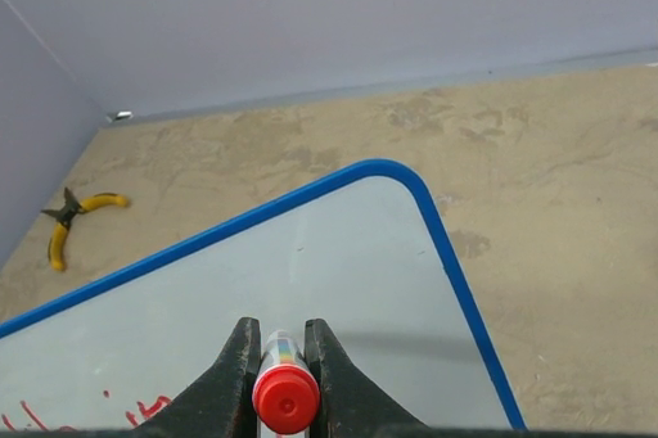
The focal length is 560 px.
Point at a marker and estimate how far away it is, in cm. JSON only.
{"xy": [285, 385], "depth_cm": 9.5}
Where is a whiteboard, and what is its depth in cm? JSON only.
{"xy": [334, 256], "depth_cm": 21.6}
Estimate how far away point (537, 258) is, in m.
0.382
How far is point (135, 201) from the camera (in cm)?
65.8
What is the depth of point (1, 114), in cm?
71.9
